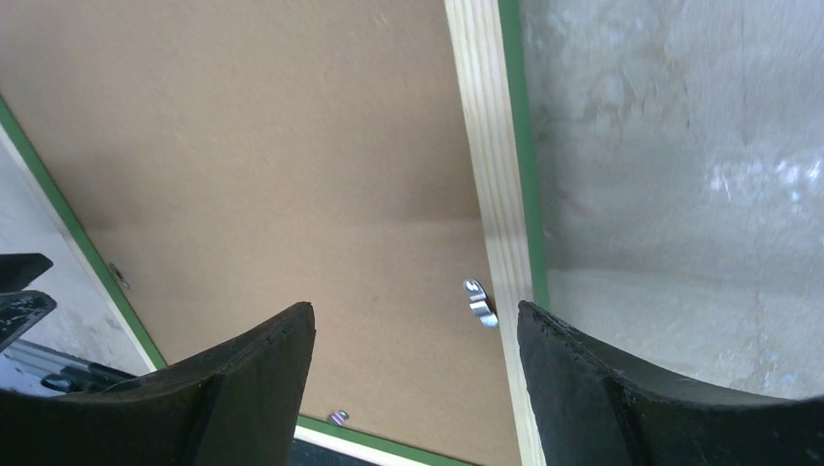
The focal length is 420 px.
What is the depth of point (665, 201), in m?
0.135
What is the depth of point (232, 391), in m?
0.083
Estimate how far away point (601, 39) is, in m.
0.121
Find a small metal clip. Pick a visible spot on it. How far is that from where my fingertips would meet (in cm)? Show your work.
Where the fingertips would meet: at (414, 313), depth ≈ 14.8 cm
Small metal clip: at (482, 308), depth ≈ 18.0 cm
Forward = object depth - fingertip depth = 18.0 - 14.8 = 3.2 cm
Right of the fingertips ≈ 2.9 cm
Down from the fingertips ≈ 0.3 cm
Straight-line distance = √(forward² + right² + down²) = √(3.2² + 2.9² + 0.3²) = 4.3 cm
